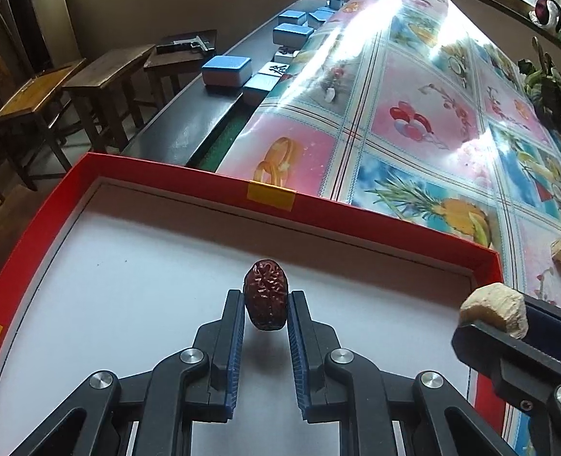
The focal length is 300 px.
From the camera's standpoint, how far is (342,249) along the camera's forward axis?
0.529ft

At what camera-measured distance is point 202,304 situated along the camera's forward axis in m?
0.139

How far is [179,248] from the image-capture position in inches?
6.11

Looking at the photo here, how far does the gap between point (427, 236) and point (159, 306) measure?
0.142 metres

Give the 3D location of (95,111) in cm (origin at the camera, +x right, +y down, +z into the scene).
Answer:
(-86.6, -55.5, 113.1)

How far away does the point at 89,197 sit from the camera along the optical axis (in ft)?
0.547

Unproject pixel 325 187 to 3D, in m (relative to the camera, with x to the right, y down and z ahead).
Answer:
(0.030, -0.027, 0.195)

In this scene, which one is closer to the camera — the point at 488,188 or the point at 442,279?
the point at 442,279

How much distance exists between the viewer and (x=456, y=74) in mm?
279

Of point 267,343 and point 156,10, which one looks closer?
point 267,343

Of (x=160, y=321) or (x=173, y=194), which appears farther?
(x=173, y=194)

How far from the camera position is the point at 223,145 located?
211 mm

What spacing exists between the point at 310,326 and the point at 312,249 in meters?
0.069

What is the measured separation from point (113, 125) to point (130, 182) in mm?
1083

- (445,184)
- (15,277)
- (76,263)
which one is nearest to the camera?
(15,277)

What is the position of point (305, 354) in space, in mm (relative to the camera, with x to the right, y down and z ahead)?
(8, 37, 81)

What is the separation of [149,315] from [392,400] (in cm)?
11.6

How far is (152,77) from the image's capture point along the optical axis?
949 mm

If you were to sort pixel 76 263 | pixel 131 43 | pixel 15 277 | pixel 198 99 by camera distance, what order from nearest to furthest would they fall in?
1. pixel 15 277
2. pixel 76 263
3. pixel 198 99
4. pixel 131 43

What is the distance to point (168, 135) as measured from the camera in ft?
0.719

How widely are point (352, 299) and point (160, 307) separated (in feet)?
0.317

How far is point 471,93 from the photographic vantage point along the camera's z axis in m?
0.281

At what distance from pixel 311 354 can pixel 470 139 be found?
0.918 ft
